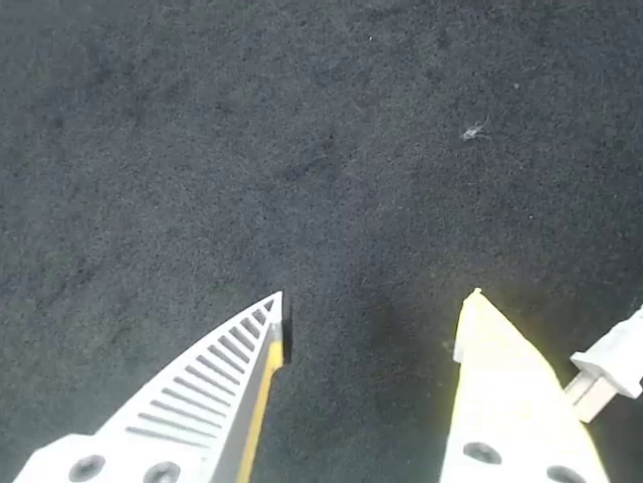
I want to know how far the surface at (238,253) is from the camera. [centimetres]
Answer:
17 cm
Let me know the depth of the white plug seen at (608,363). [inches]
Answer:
6 in
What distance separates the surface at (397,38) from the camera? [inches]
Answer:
7 in
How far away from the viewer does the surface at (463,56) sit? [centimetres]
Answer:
17 cm
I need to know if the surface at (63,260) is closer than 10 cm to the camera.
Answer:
no
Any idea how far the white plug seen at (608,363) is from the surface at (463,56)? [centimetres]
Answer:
12 cm
